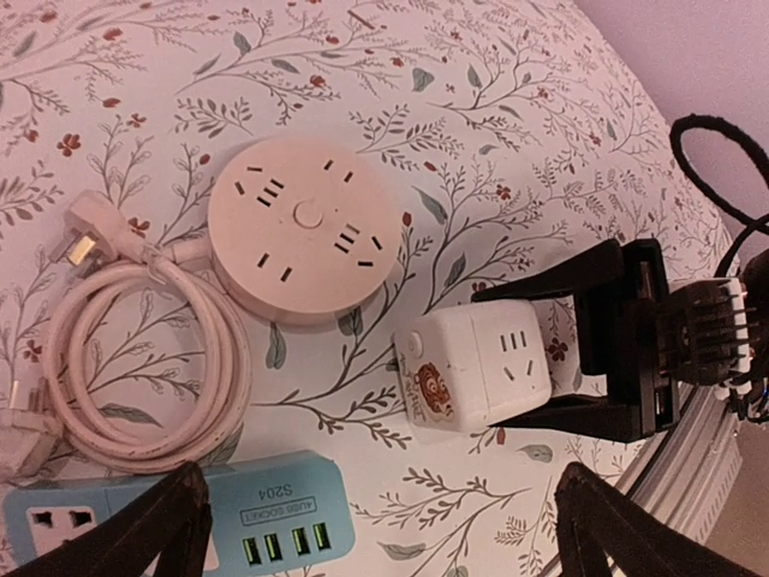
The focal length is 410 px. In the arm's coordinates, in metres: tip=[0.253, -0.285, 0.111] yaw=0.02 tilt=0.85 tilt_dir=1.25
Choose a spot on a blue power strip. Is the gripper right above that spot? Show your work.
Blue power strip: at (279, 489)
Going straight down, the gripper lands at: (314, 464)
Error right in the image ≈ -0.015 m
Error up in the image ≈ -0.012 m
Image right, in the arm's axes = (cos(yaw), sin(yaw)) = (cos(0.02), sin(0.02)) = (1.000, 0.020)
Image up, in the arm's axes = (-sin(yaw), cos(yaw)) = (-0.020, 1.000)
Move = error right * image right + error up * image up = -0.015 * (1.000, 0.020) + (-0.012) * (-0.020, 1.000) = (-0.015, -0.012) m
Target = tip + move = (0.253, -0.285) + (-0.015, -0.012) = (0.238, -0.297) m
Length of the move = sqrt((-0.015)^2 + (-0.012)^2) = 0.019 m
Lined up (within 0.02 m)? 0.019 < 0.02, so yes
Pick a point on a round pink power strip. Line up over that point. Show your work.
Round pink power strip: at (306, 228)
Going straight down, the gripper lands at: (314, 464)
Error right in the image ≈ -0.010 m
Error up in the image ≈ 0.109 m
Image right, in the arm's axes = (cos(yaw), sin(yaw)) = (cos(0.02), sin(0.02)) = (1.000, 0.020)
Image up, in the arm's axes = (-sin(yaw), cos(yaw)) = (-0.020, 1.000)
Move = error right * image right + error up * image up = -0.010 * (1.000, 0.020) + 0.109 * (-0.020, 1.000) = (-0.012, 0.109) m
Target = tip + move = (0.253, -0.285) + (-0.012, 0.109) = (0.241, -0.176) m
Length of the move = sqrt((-0.012)^2 + 0.109^2) = 0.110 m
Lined up to begin with (within 0.02 m)? 0.110 >= 0.02, so no
